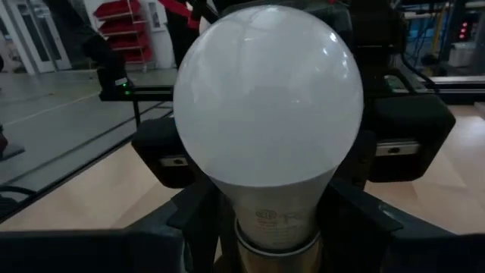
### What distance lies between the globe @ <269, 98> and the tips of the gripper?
about 5.7 cm

